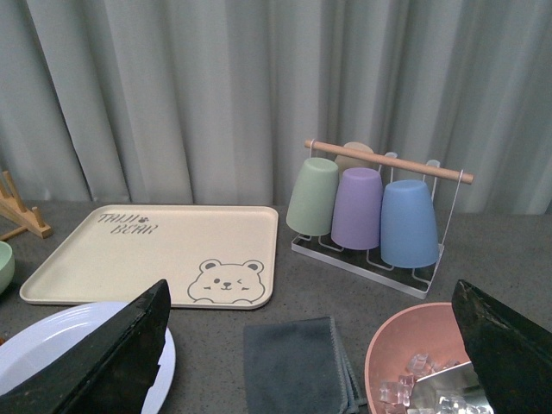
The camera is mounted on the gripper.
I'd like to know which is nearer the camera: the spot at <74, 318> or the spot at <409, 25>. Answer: spot at <74, 318>
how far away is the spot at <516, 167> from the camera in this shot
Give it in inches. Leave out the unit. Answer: 27.0
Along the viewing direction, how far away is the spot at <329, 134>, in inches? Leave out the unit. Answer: 27.2
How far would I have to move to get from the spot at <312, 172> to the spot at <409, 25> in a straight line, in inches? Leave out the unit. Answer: 13.2
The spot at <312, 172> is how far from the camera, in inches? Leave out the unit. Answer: 20.1
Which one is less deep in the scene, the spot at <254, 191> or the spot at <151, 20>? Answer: spot at <151, 20>
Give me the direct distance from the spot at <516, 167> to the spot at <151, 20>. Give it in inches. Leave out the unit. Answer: 28.9
